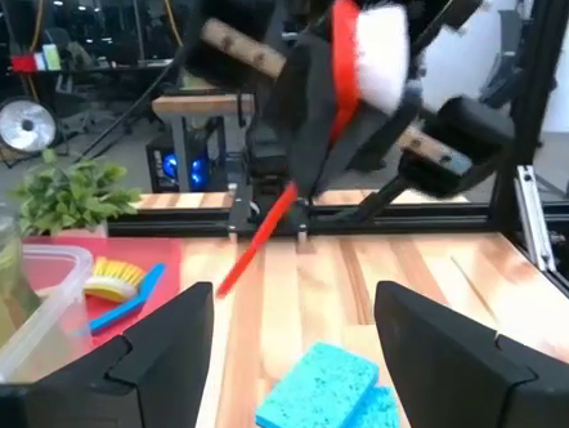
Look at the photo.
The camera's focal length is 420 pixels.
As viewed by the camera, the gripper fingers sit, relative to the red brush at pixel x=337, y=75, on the left.
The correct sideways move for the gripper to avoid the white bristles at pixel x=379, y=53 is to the left.
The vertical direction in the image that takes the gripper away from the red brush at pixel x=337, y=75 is down.
